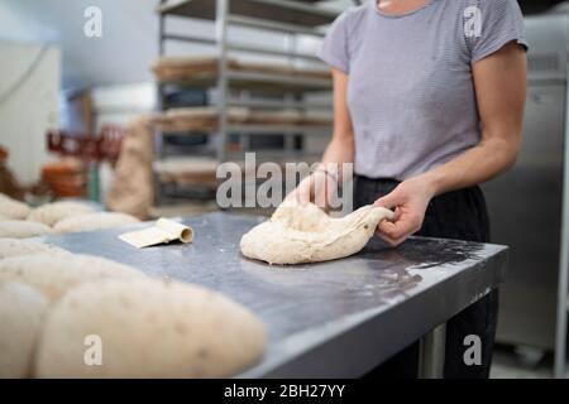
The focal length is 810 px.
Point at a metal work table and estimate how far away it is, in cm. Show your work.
Location: (323, 293)
Edge pixels: (49, 240), (497, 285)
Apparent span = √((497 - 49)² + (285 - 240)²) = 450 px
Physical span ≈ 83.7 cm
Depth = focal length · physical span / apparent span = 810 · 83.7 / 450 = 150.7 cm
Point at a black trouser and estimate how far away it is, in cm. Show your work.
Location: (471, 320)
Edge pixels: (435, 198), (460, 378)
Apparent span = √((460 - 435)² + (378 - 198)²) = 182 px
Physical span ≈ 46.7 cm
Depth = focal length · physical span / apparent span = 810 · 46.7 / 182 = 207.8 cm
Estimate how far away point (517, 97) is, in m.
1.946
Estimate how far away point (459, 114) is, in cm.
201.3
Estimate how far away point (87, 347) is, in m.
1.190
